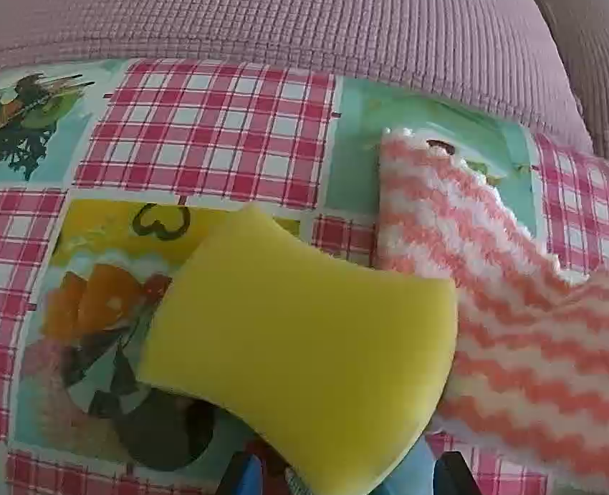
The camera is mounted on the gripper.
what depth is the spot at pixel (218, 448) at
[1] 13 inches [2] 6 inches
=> 2
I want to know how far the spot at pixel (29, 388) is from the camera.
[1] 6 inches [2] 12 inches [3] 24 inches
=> 1
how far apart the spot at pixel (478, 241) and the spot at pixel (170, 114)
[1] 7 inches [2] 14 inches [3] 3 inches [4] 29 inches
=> 1
